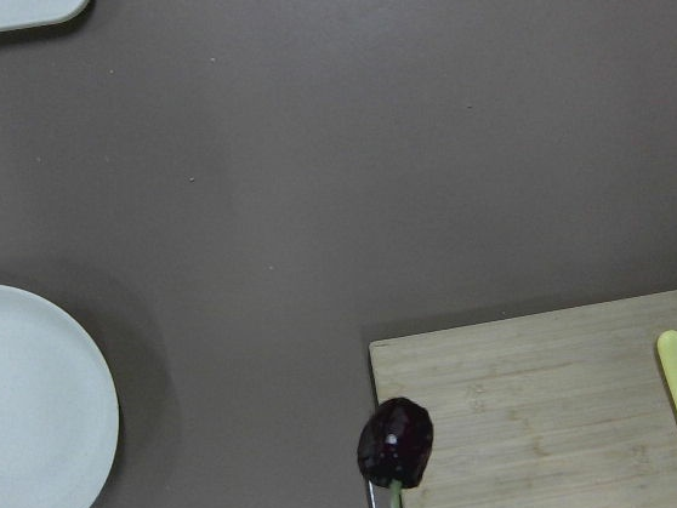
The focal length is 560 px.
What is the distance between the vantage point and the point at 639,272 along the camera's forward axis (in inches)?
17.59

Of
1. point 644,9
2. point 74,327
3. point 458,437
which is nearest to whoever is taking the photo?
point 74,327

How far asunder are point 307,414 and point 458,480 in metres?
0.123

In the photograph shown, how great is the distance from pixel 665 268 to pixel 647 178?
0.236 ft

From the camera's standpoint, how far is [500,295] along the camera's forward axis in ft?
1.451

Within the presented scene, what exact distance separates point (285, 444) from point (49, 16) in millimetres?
378

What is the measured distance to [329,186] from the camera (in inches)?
17.26

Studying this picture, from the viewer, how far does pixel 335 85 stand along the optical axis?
441mm

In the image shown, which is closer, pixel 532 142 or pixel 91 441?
pixel 91 441

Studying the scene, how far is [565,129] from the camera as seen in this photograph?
447 millimetres

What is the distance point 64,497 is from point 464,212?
1.227 feet

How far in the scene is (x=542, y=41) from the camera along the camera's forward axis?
44.8 centimetres

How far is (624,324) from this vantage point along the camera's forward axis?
0.431 m

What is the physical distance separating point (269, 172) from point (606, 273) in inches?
10.81

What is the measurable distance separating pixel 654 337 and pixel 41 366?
0.465 m

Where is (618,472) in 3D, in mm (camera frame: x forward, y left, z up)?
(427, -211, -165)

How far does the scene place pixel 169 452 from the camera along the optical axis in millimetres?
427

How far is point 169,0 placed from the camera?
43.6cm

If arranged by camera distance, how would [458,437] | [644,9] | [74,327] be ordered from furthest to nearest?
[644,9] > [458,437] > [74,327]

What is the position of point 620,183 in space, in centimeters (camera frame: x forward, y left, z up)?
(44.8, -22.1, 5.5)

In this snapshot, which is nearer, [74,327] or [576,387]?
[74,327]

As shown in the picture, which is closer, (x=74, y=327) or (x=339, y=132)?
(x=74, y=327)

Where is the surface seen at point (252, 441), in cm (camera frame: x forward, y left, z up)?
(43.0, 6.6, -14.5)
